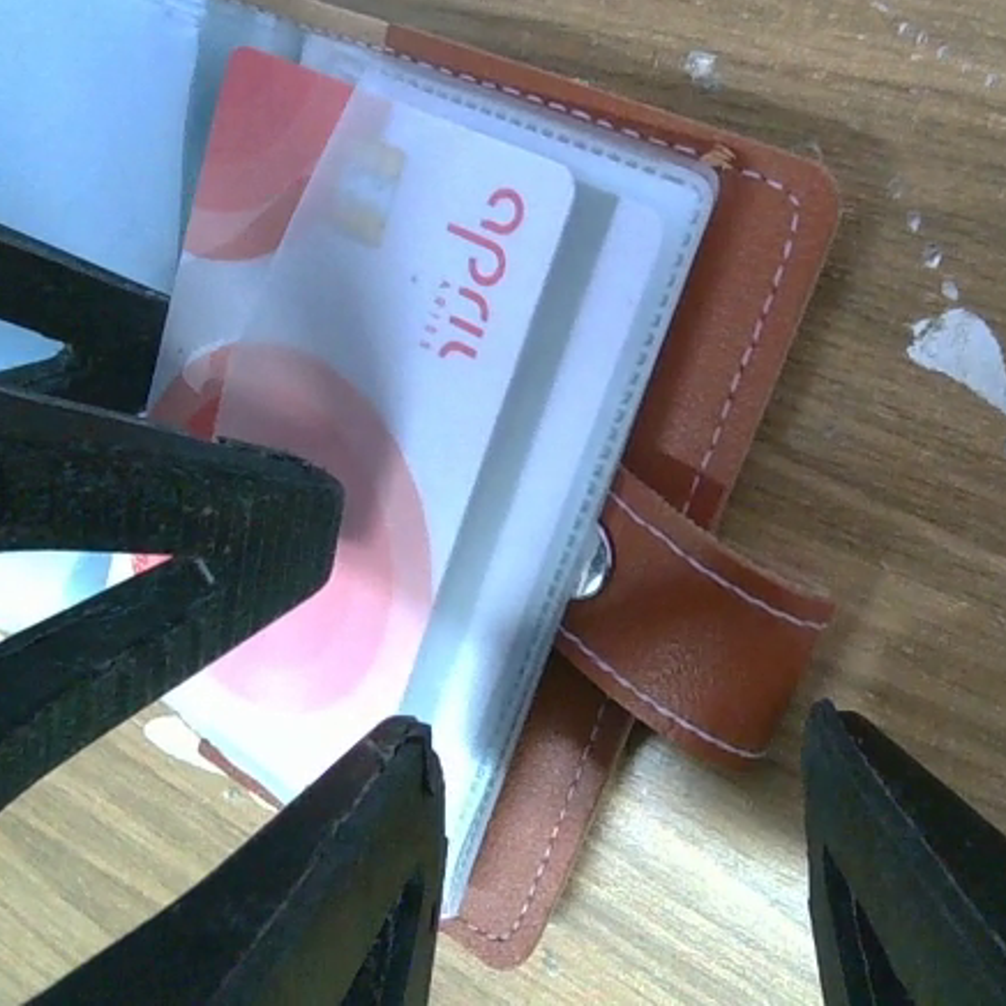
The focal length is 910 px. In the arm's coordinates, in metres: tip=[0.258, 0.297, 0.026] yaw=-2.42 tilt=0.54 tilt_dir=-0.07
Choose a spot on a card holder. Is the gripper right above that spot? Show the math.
Card holder: at (695, 637)
Where the gripper would land: (651, 739)
Error right in the picture ≈ 0.007 m
Error up in the picture ≈ 0.014 m
Picture right, in the arm's axes = (cos(yaw), sin(yaw)) = (cos(-2.42), sin(-2.42)) = (-0.751, -0.661)
Picture up, in the arm's axes = (-sin(yaw), cos(yaw)) = (0.661, -0.751)
Move = error right × picture right + error up × picture up = 0.007 × (-0.751, -0.661) + 0.014 × (0.661, -0.751) = (0.004, -0.015) m
New position = tip + move = (0.258, 0.297) + (0.004, -0.015) = (0.262, 0.282) m
Distance to move = √(0.004² + (-0.015)²) = 0.016 m
Lined up (within 0.02 m)? 0.016 < 0.02, so yes
